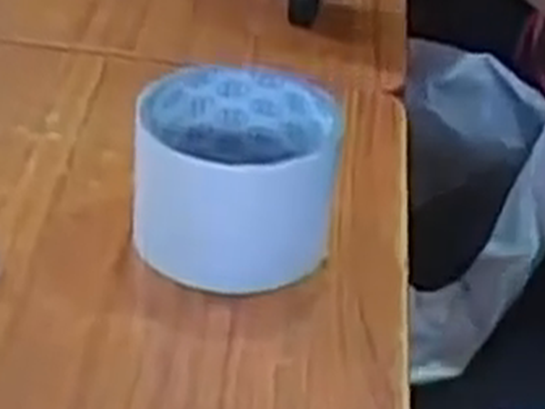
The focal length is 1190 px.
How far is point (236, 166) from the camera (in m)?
0.475
